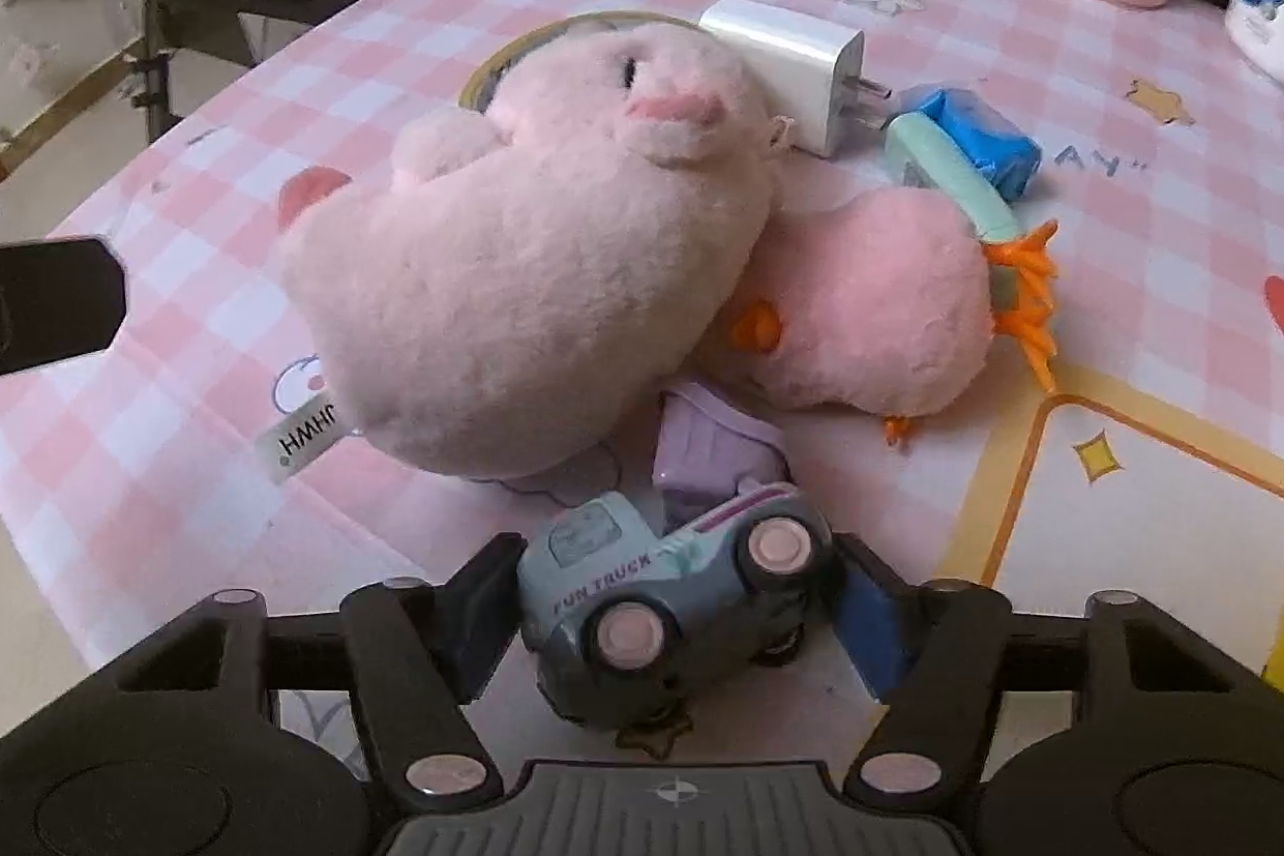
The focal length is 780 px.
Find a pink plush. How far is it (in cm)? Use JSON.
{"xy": [546, 255], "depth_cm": 13.2}
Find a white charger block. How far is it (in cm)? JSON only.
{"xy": [805, 58], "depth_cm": 22.7}
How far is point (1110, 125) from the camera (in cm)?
27.3
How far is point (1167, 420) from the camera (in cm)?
18.7
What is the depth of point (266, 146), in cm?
28.0
